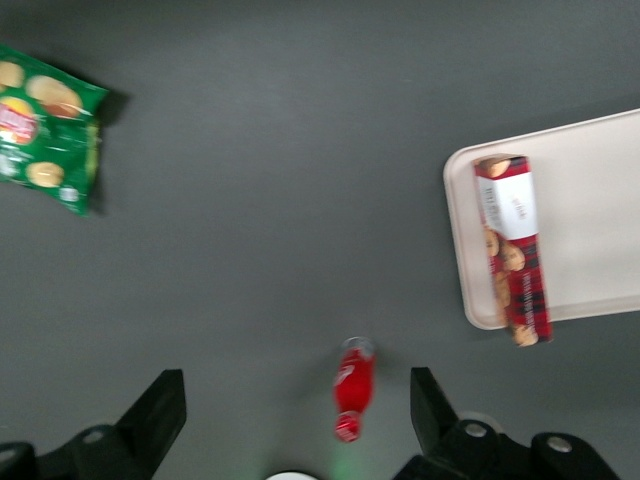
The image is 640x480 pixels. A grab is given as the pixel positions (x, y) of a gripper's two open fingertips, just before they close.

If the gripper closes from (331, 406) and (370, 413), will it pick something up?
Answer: Yes

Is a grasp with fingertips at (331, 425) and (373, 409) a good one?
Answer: Yes

